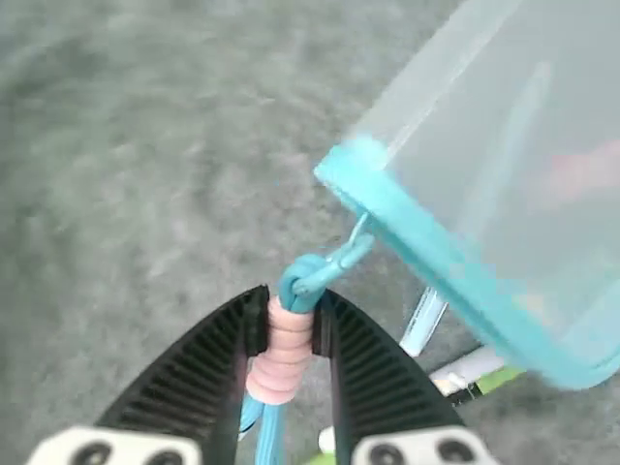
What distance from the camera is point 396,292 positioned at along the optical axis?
20.8 cm

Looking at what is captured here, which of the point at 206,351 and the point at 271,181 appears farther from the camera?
the point at 271,181

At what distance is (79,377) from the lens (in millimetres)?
217

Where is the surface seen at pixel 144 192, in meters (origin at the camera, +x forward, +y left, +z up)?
(0.190, 0.075, 0.018)

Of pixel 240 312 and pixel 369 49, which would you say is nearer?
pixel 240 312

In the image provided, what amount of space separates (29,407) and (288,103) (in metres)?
0.20

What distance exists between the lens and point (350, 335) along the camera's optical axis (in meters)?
0.11

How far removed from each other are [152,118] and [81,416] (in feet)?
0.51

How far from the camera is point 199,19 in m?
0.17

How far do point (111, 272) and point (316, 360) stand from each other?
0.10 meters

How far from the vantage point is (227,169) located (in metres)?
0.19

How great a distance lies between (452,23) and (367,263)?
0.345 feet

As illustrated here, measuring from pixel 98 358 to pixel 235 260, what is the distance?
0.282 feet

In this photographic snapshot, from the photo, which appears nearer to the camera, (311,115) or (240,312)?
(240,312)

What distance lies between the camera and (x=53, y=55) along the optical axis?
0.562 feet

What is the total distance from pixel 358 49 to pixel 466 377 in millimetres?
161

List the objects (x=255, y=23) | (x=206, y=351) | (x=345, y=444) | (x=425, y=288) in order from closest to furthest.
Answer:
(x=345, y=444) < (x=206, y=351) < (x=255, y=23) < (x=425, y=288)

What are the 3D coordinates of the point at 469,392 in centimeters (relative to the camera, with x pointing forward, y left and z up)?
(22.1, -7.6, -8.1)

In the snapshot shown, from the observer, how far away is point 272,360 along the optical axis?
13.2 cm

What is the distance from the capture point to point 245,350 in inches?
4.49

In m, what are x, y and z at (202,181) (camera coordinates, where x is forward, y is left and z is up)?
(0.189, 0.050, 0.022)

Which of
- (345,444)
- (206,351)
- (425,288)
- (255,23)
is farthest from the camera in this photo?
(425,288)

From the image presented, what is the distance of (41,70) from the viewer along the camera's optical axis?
0.17 metres
